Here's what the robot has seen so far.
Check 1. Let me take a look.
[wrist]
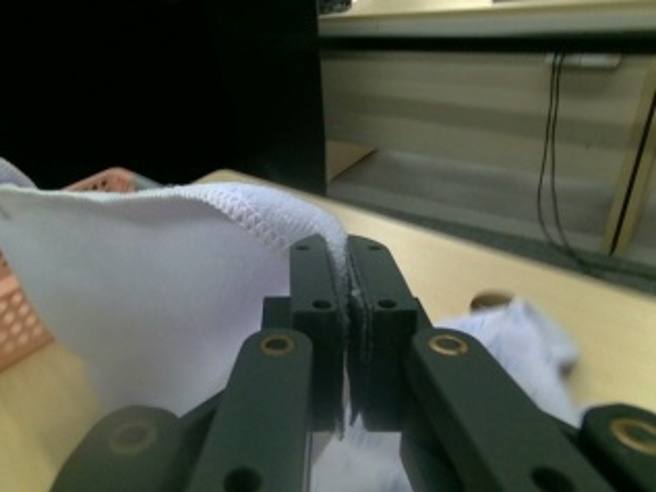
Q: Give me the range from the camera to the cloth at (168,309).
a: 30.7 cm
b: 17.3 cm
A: b
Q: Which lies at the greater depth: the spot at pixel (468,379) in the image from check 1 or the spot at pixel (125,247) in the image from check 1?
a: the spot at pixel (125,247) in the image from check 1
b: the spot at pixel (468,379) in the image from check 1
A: a
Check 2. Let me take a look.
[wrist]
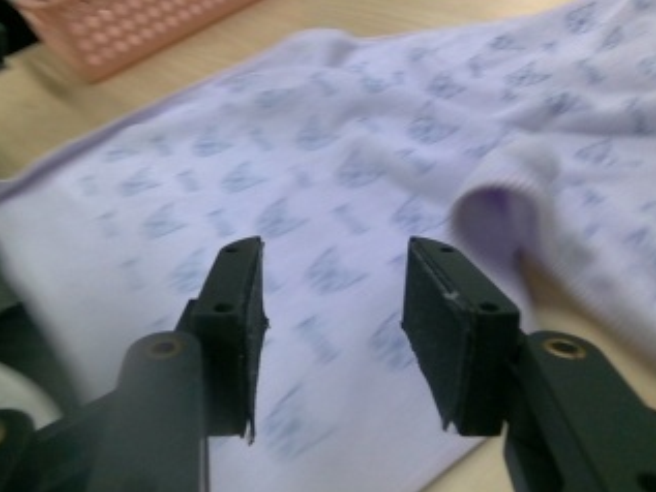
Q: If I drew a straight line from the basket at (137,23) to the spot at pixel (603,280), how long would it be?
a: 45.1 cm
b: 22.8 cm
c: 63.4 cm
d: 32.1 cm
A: a
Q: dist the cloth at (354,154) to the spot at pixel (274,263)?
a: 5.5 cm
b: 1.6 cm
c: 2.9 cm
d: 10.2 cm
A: d
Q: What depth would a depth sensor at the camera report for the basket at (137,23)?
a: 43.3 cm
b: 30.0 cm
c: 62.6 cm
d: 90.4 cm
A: a
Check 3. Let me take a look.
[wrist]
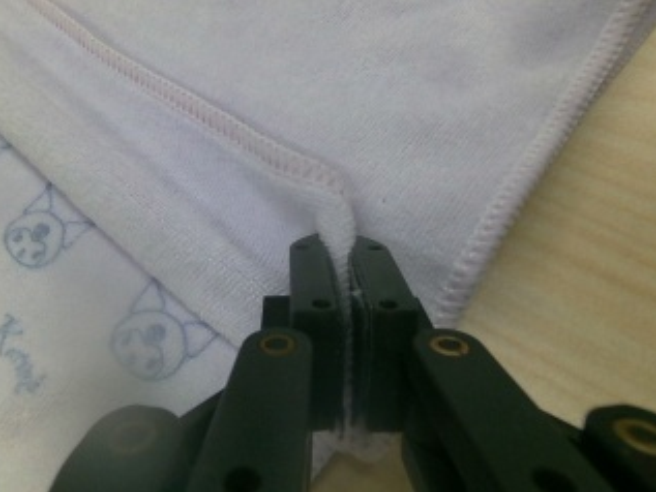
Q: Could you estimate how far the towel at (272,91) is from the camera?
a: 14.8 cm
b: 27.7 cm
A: a
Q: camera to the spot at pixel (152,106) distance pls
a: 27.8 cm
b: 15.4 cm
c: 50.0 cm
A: b
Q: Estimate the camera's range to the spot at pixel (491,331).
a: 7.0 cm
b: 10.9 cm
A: b
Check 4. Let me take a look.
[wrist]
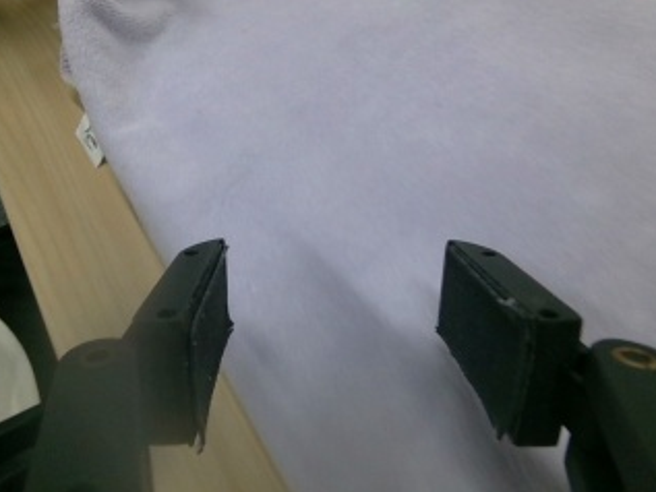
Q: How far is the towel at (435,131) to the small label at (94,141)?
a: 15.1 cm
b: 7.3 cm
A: a
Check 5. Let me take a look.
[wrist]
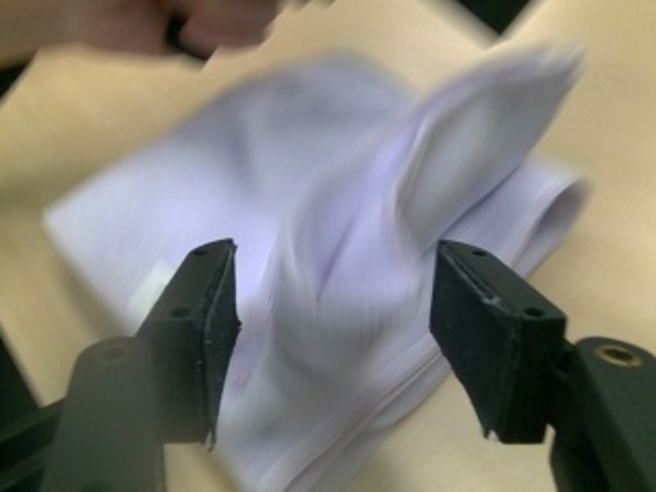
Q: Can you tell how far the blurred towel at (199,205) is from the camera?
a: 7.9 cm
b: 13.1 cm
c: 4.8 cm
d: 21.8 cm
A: d
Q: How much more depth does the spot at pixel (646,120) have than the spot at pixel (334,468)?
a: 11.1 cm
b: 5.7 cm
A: a
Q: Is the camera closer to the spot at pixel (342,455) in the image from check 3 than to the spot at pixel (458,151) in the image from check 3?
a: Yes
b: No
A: a
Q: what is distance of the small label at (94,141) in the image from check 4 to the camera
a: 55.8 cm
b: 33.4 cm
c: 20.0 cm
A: c
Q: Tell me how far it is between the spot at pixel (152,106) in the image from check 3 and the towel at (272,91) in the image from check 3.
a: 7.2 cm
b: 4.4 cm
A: b
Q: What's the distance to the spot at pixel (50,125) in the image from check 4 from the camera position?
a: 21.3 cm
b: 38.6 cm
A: a
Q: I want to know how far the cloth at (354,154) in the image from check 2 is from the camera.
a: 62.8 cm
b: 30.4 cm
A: b
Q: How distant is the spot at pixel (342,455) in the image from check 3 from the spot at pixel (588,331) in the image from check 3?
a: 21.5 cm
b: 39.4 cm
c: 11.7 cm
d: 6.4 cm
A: d
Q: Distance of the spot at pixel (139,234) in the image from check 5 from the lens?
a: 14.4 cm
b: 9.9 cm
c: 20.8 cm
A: c
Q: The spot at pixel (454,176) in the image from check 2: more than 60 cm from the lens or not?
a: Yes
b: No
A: b
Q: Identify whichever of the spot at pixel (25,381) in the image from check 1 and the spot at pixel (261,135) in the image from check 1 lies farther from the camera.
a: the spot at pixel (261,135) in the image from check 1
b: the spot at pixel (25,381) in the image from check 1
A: a
